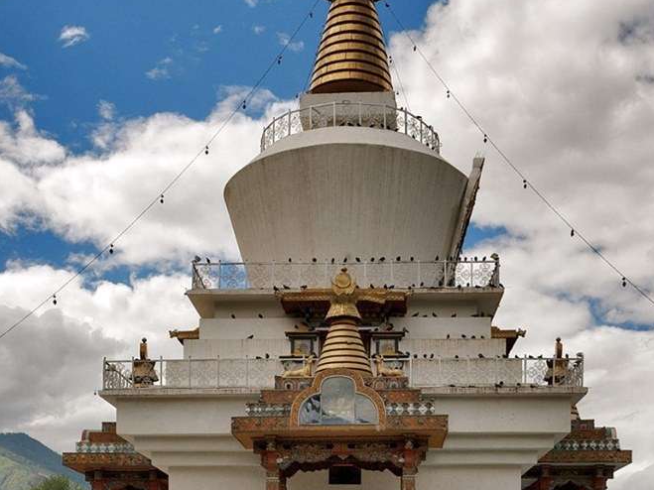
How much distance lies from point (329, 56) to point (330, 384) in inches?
600

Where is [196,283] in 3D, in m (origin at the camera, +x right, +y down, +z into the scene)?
(-3.63, 1.06, 30.56)

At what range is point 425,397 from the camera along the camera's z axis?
25.8 m

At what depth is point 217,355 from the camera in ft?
98.1

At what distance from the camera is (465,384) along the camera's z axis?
90.0 feet

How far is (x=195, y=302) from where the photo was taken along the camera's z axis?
30.7 metres

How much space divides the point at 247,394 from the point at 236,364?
124 centimetres

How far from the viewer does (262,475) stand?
90.8 ft

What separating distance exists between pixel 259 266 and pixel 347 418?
820 centimetres

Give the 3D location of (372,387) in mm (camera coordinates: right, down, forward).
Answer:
(1036, 3230, 24933)

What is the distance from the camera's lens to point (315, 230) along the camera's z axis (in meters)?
31.6

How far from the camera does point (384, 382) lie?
25446mm

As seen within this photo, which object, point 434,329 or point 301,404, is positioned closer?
point 301,404

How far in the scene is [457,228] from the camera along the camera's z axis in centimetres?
3434

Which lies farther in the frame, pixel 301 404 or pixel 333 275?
pixel 333 275

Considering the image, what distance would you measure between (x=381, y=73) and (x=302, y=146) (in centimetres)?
628

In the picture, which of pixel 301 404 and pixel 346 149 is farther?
pixel 346 149

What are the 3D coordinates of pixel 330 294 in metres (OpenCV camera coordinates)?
(0.11, 1.30, 29.16)

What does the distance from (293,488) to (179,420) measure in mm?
3309

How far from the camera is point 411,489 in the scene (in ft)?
80.9

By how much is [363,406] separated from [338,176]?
8.88 m
